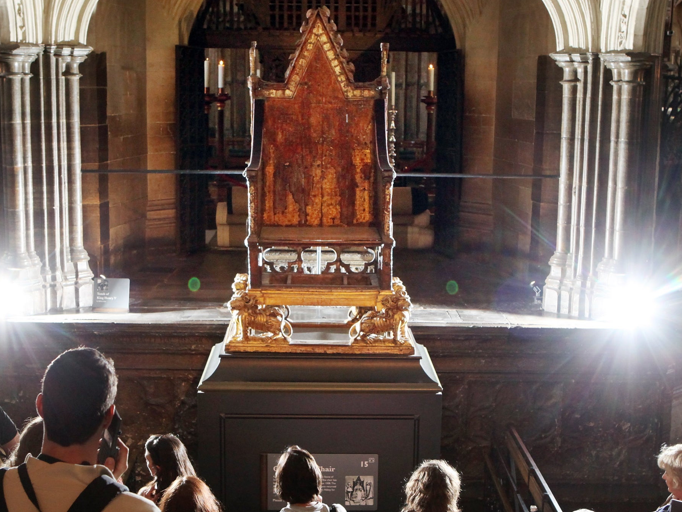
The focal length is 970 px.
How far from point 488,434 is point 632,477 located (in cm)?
110

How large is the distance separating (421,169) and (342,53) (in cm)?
515

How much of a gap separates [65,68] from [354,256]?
8.81 ft

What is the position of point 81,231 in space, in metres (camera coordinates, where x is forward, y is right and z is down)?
(7.23, -1.95, -0.19)

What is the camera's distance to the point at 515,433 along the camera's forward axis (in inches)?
243

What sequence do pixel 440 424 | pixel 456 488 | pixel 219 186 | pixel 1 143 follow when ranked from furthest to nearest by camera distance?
pixel 219 186 > pixel 1 143 > pixel 440 424 > pixel 456 488

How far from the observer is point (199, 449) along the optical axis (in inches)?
212

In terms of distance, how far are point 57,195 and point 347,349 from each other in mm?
2725

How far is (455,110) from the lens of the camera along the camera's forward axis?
9554 mm

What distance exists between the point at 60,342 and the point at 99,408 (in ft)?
15.3

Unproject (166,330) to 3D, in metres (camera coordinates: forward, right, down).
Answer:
(6.76, -1.22, 0.52)

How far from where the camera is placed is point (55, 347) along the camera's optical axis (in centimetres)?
675

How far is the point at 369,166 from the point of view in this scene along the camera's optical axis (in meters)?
6.11

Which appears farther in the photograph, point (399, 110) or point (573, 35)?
point (399, 110)

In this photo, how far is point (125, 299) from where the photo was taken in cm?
694

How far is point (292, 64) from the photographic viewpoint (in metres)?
5.89

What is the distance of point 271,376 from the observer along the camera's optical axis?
538 cm

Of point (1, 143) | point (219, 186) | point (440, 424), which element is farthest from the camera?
point (219, 186)

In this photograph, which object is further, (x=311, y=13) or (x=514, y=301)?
(x=514, y=301)

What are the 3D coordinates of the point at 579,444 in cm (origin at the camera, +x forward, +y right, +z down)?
(697, 171, 135)

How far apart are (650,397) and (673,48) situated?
251 cm

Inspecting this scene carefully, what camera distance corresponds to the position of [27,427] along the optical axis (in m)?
3.70
